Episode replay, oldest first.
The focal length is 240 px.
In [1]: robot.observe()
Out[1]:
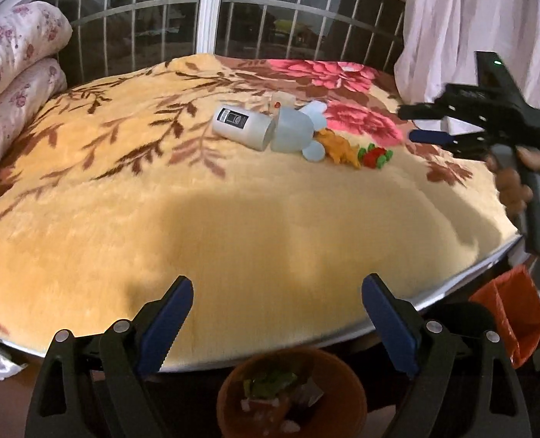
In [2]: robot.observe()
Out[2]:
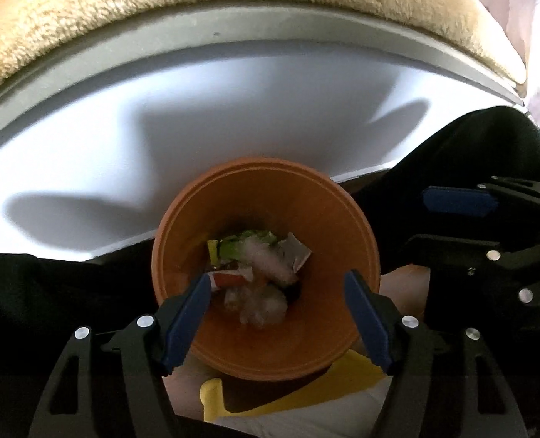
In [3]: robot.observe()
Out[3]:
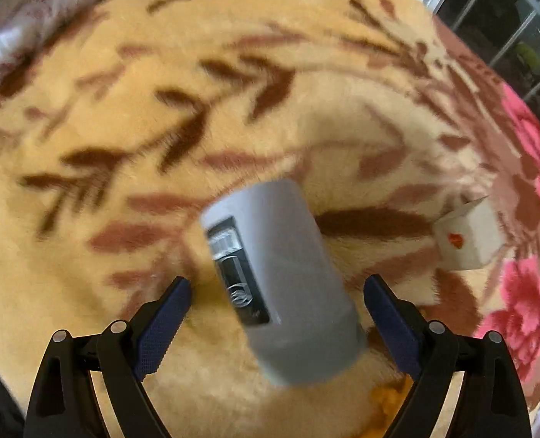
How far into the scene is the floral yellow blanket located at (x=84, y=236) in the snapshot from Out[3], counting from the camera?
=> about 10.8 centimetres
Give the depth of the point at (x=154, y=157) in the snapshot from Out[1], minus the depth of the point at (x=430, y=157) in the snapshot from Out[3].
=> 11.8 centimetres
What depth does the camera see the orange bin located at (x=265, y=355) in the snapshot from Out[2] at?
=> about 24.8 centimetres
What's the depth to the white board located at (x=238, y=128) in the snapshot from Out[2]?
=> about 20.5 centimetres
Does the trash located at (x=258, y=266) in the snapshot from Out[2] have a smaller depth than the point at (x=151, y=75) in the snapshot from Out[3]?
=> no
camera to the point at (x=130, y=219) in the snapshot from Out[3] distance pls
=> about 11.6 centimetres
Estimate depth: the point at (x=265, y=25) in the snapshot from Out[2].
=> about 8.4 centimetres
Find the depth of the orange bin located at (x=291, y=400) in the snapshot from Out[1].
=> about 42.0 centimetres
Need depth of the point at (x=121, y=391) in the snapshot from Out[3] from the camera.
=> about 4.1 centimetres
